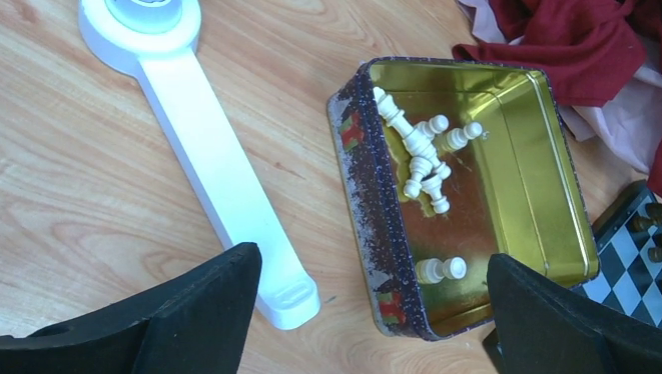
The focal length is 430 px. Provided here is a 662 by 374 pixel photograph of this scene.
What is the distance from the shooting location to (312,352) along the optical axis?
25.4 centimetres

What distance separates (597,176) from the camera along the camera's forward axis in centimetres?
41.5

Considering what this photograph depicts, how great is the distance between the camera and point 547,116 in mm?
328

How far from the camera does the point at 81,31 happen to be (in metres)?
0.241

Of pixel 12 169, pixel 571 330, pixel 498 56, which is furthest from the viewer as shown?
pixel 498 56

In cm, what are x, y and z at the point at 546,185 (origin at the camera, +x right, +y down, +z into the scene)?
(17.3, -0.1, 33.1)

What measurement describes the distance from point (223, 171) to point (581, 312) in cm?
19.3

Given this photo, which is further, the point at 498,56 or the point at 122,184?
the point at 498,56

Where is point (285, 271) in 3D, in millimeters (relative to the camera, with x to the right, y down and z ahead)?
(-24, 46, 239)

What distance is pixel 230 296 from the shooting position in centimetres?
12.2

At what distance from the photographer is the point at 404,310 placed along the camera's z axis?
241 millimetres

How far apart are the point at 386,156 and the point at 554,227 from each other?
17.3 cm

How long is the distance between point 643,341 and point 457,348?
24.8 centimetres

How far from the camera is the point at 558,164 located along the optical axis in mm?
322

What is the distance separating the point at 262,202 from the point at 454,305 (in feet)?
0.518

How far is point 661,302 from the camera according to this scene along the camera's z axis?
0.383m

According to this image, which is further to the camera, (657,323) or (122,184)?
(657,323)

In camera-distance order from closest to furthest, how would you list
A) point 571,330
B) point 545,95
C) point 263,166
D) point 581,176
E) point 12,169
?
point 571,330
point 12,169
point 263,166
point 545,95
point 581,176

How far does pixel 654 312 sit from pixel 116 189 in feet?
1.493

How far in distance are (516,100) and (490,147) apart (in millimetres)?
46

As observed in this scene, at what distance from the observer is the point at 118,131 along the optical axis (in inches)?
9.58

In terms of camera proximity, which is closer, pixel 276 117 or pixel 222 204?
pixel 222 204

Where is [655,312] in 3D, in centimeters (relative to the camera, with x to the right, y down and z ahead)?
(30.8, 11.9, 37.5)
